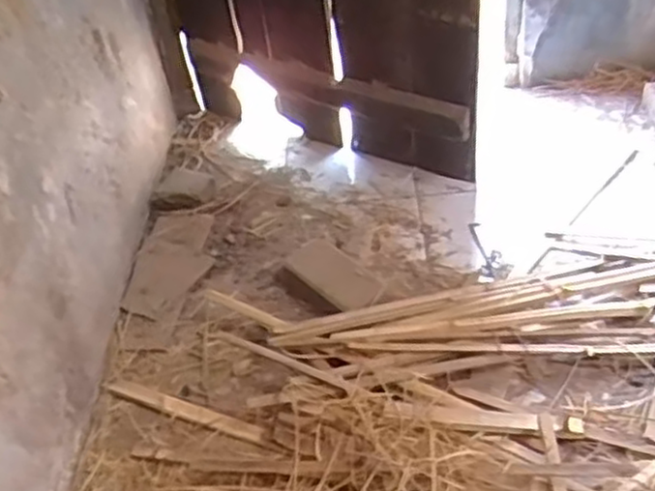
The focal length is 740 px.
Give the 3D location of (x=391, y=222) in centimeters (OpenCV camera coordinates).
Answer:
(13.4, -4.8, 154.2)

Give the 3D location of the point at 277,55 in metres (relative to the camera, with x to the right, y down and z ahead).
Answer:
(-0.117, -0.448, 1.761)

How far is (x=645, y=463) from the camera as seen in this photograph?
1045mm

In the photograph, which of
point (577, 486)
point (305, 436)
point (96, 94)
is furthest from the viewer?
point (96, 94)

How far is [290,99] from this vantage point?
1.777 metres

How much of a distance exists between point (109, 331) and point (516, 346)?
0.721 meters

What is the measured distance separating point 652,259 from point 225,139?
1031 mm

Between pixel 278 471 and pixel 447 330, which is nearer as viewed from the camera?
pixel 278 471

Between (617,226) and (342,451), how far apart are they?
72.9cm

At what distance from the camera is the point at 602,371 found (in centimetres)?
118.7

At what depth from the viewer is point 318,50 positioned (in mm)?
1686

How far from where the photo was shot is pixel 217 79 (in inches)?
73.59

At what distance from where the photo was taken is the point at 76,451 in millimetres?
1199

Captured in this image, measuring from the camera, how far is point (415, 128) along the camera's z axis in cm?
164.2

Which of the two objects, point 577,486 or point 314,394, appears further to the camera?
point 314,394

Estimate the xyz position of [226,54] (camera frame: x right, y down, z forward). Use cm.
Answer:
(-24.3, -46.5, 182.8)

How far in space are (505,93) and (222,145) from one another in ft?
2.584

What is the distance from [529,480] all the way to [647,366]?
1.079 feet

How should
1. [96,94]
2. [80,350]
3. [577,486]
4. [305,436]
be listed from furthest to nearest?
[96,94] → [80,350] → [305,436] → [577,486]

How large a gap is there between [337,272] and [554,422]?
484 mm

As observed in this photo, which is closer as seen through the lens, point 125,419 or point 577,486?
point 577,486

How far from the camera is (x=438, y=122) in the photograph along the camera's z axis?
1.617m

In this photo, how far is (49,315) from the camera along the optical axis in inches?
45.62
